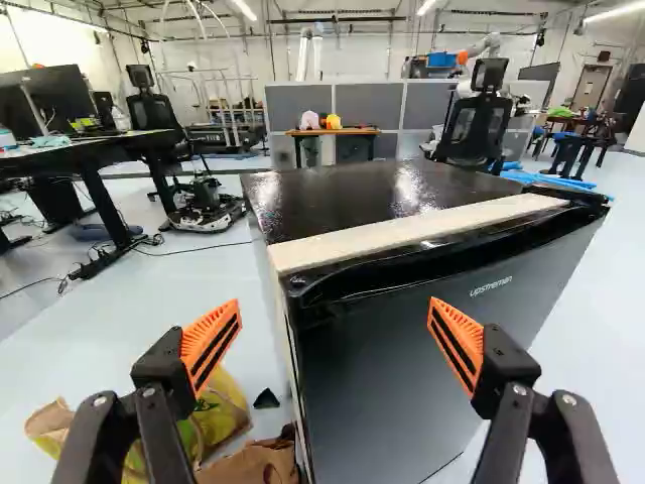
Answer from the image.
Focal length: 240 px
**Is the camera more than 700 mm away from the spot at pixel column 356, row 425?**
No

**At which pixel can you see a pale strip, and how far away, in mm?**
column 424, row 231, 245 mm

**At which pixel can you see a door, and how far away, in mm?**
column 403, row 354, 265 mm

